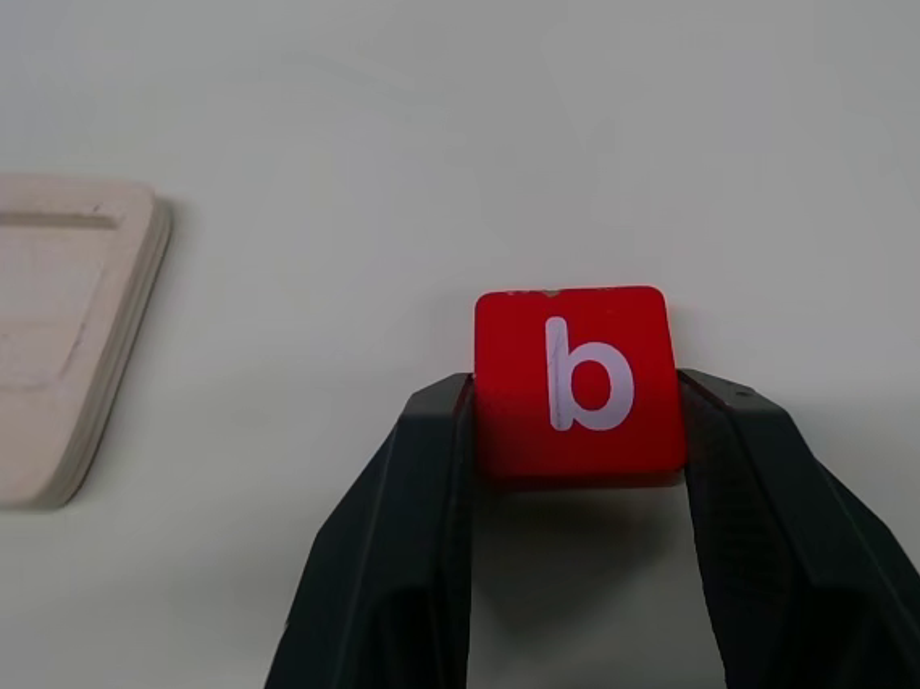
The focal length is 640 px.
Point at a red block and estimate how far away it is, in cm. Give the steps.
Location: (575, 378)
Endpoints: (474, 390), (676, 385)
Span in pixels = √((676 - 474)² + (390 - 385)²) = 202 px
Physical span ≈ 3.0 cm
Distance = focal length × physical span / span in pixels = 640 × 3.0 / 202 = 9.5 cm
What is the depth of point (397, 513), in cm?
6.4
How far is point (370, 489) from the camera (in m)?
0.07
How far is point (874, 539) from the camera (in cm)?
6.3
